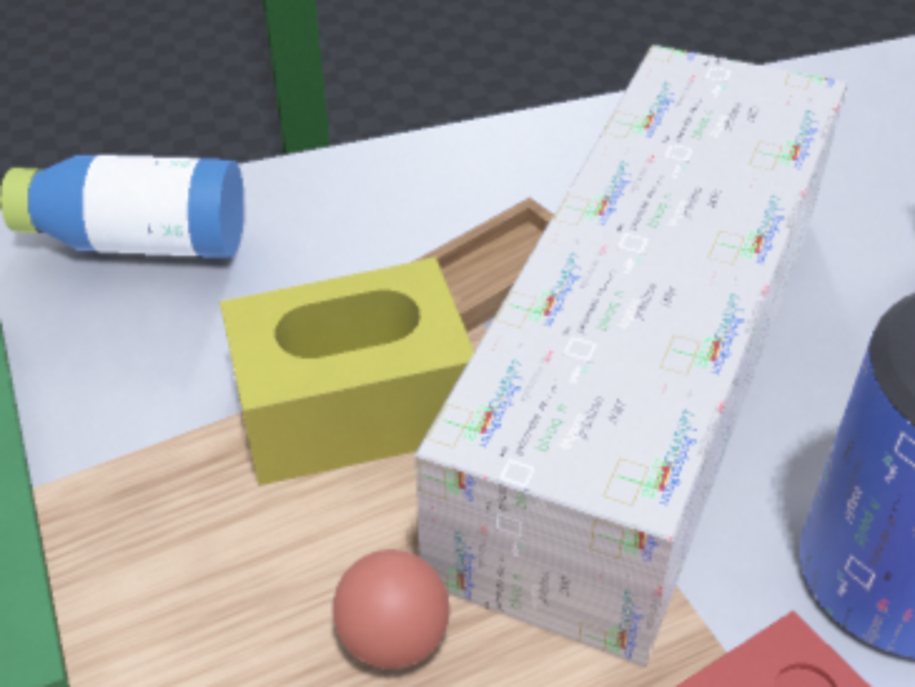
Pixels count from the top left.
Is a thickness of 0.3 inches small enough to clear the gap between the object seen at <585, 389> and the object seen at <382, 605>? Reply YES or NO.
NO

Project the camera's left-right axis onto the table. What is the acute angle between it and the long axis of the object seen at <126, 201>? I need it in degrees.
5 degrees

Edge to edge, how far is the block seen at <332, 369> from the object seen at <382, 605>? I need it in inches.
2.4 inches

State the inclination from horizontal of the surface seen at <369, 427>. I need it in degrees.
90 degrees

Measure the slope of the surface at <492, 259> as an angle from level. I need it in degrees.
1 degree

